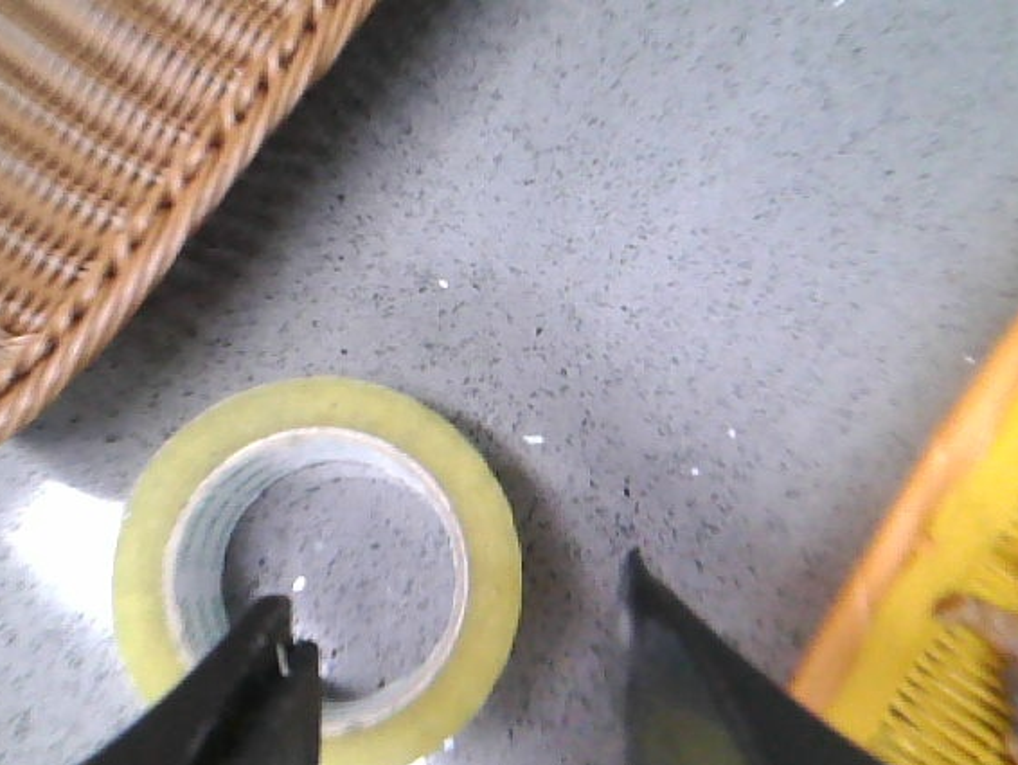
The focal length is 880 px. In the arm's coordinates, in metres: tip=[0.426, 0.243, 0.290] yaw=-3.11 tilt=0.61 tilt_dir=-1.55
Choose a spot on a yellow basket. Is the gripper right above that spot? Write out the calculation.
Yellow basket: pixel (907, 683)
Where the gripper would land: (462, 648)
Gap right in the image ≈ 0.134 m
Gap up in the image ≈ -0.011 m
Image right, in the arm's axes = (cos(yaw), sin(yaw)) = (cos(-3.11), sin(-3.11)) = (-1.000, -0.032)
Image up, in the arm's axes = (-sin(yaw), cos(yaw)) = (0.032, -1.000)
Move = gap right × image right + gap up × image up = 0.134 × (-1.000, -0.032) + (-0.011) × (0.032, -1.000) = (-0.134, 0.007) m
Goal = tip + move = (0.426, 0.243) + (-0.134, 0.007) = (0.292, 0.250) m
Distance to move = √((-0.134)² + 0.007²) = 0.134 m
Lined up (within 0.02 m)? 0.134 ≥ 0.02, so no
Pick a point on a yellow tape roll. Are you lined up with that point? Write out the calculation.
Yellow tape roll: pixel (276, 431)
Where the gripper would land: (462, 648)
Gap right in the image ≈ -0.051 m
Gap up in the image ≈ 0.060 m
Image right, in the arm's axes = (cos(yaw), sin(yaw)) = (cos(-3.11), sin(-3.11)) = (-1.000, -0.032)
Image up, in the arm's axes = (-sin(yaw), cos(yaw)) = (0.032, -1.000)
Move = gap right × image right + gap up × image up = -0.051 × (-1.000, -0.032) + 0.060 × (0.032, -1.000) = (0.053, -0.058) m
Goal = tip + move = (0.426, 0.243) + (0.053, -0.058) = (0.479, 0.185) m
Distance to move = √(0.053² + (-0.058)²) = 0.079 m
Lined up (within 0.02 m)? 0.079 ≥ 0.02, so no
